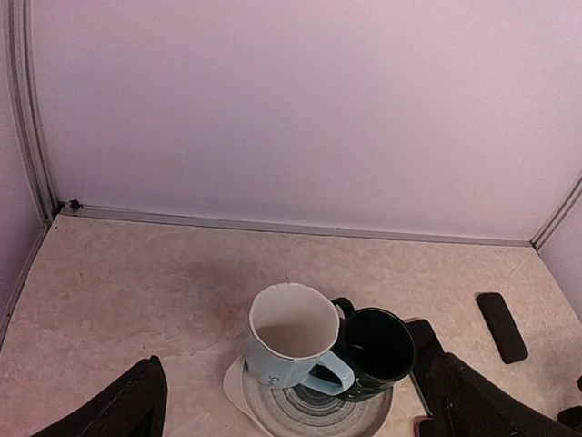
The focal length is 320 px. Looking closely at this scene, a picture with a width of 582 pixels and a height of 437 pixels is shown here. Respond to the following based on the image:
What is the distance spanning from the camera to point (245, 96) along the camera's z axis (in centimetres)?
41.2

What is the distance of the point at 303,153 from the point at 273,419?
369 millimetres

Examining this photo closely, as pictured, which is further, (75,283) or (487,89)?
(487,89)

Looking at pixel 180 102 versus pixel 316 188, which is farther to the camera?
pixel 316 188

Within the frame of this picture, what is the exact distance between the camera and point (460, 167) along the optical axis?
1.776 feet

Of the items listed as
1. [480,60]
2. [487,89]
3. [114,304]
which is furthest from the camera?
[487,89]

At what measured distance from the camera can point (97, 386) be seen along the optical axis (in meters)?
0.281

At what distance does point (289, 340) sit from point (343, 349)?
0.209 ft

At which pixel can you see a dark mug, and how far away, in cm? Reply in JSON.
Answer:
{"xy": [376, 350], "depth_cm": 35.4}

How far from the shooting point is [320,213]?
0.577m

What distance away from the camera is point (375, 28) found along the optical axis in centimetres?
36.2

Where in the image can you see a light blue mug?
(291,350)

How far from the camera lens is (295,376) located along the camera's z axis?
0.277 m

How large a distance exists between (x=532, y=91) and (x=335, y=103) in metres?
0.382

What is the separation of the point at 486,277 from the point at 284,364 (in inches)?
20.51

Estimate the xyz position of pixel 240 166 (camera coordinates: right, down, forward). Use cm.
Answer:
(-7.9, -8.2, 48.8)

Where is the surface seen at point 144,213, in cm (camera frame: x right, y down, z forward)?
(-25.4, -1.0, 51.4)

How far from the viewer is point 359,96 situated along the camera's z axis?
43.1 centimetres

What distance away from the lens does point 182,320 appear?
377 mm

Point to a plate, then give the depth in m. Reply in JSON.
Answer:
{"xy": [315, 410], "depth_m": 0.317}
